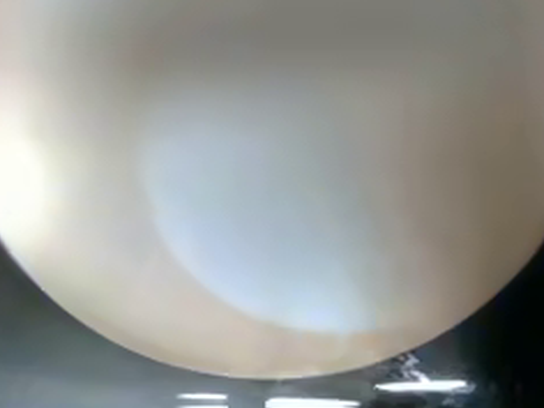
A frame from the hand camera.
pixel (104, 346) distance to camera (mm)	82
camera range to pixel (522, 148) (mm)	69
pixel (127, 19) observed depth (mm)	60
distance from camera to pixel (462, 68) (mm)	64
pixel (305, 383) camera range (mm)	84
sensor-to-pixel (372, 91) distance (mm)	63
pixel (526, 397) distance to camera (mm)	92
